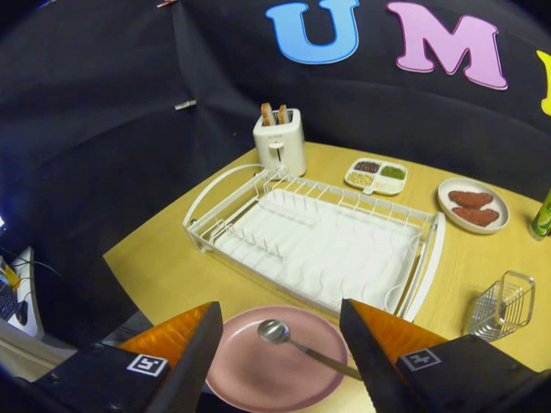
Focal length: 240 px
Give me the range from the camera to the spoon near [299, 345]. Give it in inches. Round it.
11 inches
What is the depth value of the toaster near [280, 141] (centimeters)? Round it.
55 centimeters
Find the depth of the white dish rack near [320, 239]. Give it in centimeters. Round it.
44 centimeters
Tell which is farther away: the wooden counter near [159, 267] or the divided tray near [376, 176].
the divided tray
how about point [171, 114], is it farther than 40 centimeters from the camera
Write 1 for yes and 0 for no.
1
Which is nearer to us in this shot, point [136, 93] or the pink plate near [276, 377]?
the pink plate near [276, 377]
